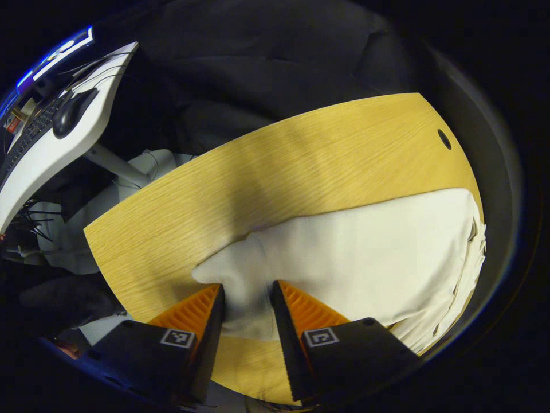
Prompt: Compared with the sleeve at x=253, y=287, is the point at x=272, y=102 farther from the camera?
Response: yes

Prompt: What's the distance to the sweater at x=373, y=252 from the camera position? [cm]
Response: Roughly 15.5 cm.

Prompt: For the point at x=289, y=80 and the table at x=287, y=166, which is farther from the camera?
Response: The point at x=289, y=80 is more distant.

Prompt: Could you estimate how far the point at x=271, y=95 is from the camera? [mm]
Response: Looks like 594 mm.

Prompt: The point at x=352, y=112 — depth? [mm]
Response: I'd say 182 mm.

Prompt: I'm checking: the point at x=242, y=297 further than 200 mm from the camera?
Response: no

